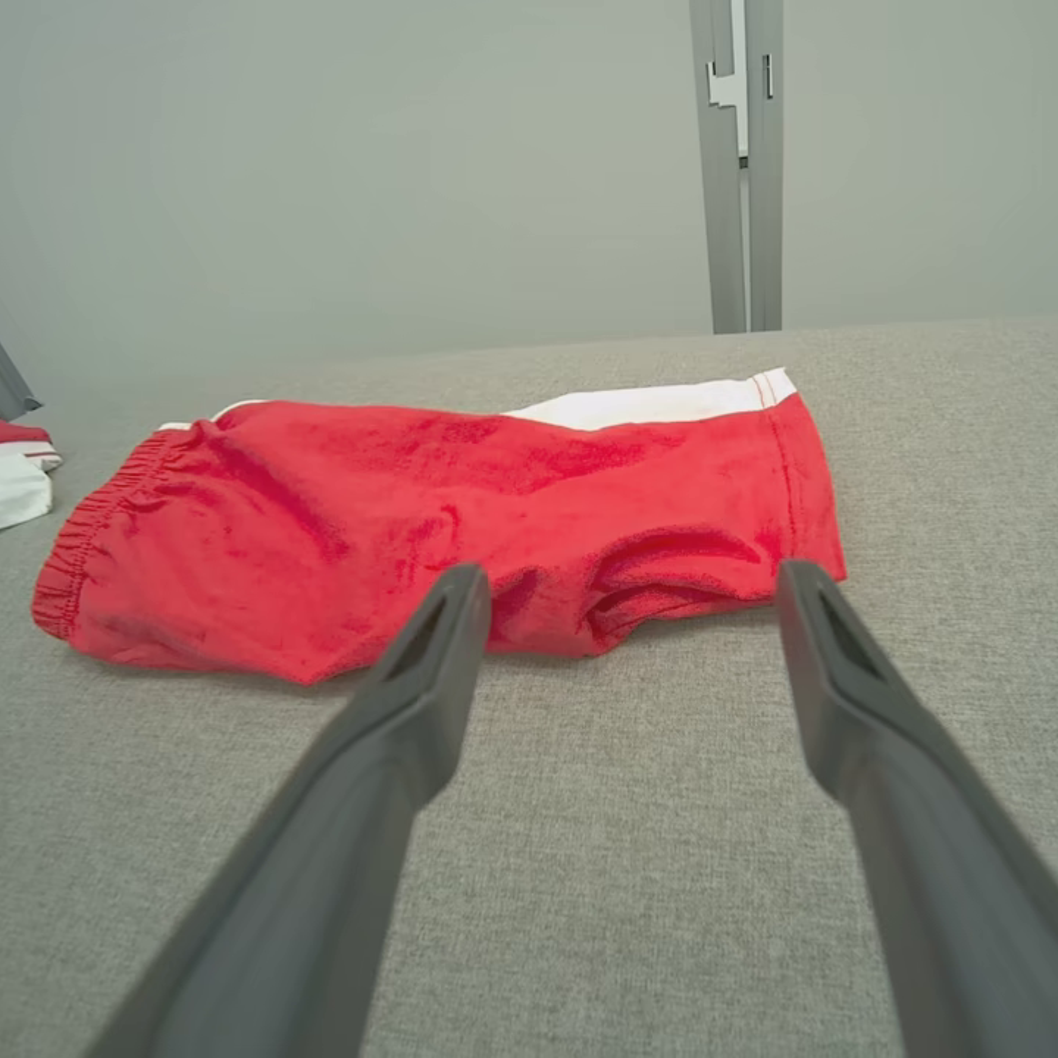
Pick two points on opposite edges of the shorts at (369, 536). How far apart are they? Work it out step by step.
Physical span ≈ 31.1 cm
Opposite edges: (48, 556), (836, 508)
Span in the image = √((836 - 48)² + (556 - 508)²) = 789 px
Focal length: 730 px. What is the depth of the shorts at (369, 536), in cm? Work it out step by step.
Distance from the camera = focal length · physical span / span in the image = 730 · 31.1 / 789 = 28.8 cm
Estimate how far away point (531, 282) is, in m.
0.803
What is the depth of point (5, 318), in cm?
95.5
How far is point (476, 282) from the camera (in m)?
0.814
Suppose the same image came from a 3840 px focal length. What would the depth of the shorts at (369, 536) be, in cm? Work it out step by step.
Distance from the camera = focal length · physical span / span in the image = 3840 · 31.1 / 789 = 151.4 cm
